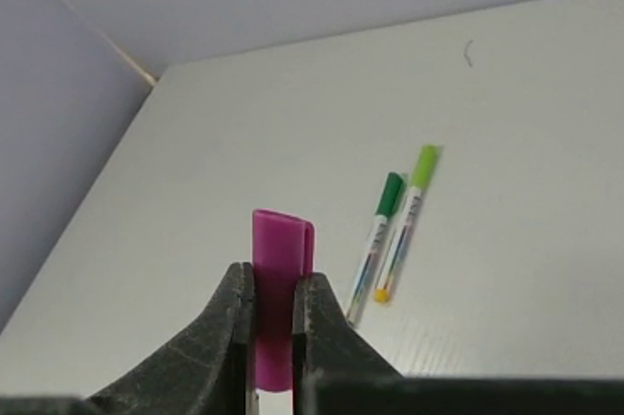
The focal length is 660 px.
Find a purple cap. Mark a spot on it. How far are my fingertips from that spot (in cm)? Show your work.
Where the fingertips would meet: at (298, 278), depth ≈ 14.9 cm
Purple cap: at (280, 247), depth ≈ 14.3 cm
Ahead = object depth - fingertip depth = 14.3 - 14.9 = -0.6 cm
Right of the fingertips ≈ -0.4 cm
Down from the fingertips ≈ -0.7 cm
Total distance = sqrt(ahead^2 + right^2 + down^2) = sqrt((-0.6)^2 + (-0.4)^2 + (-0.7)^2) = 1.0 cm
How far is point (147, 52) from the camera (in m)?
0.920
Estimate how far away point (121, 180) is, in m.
0.813
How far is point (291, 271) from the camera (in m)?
0.143
